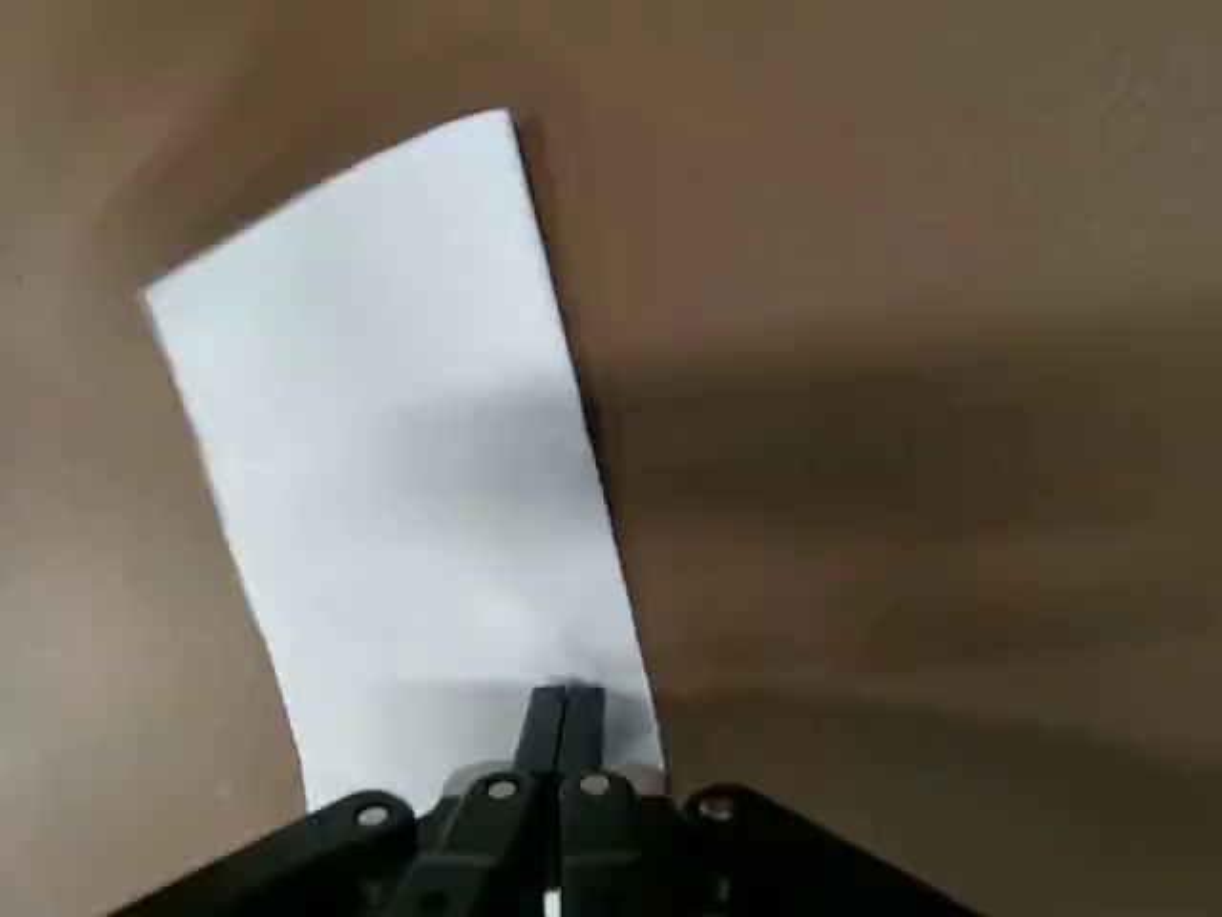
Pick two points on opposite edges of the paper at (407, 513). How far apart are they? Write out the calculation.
Physical span ≈ 14.1 cm
Opposite edges: (322, 185), (472, 762)
Span in pixels = √((472 - 322)² + (762 - 185)²) = 596 px
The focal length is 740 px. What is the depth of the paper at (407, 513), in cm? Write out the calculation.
Distance = focal length · physical span / span in pixels = 740 · 14.1 / 596 = 17.5 cm
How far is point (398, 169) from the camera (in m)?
0.155
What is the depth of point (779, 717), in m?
0.131
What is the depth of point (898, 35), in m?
0.101
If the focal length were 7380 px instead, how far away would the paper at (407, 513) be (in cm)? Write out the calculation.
Distance = focal length · physical span / span in pixels = 7380 · 14.1 / 596 = 174.6 cm
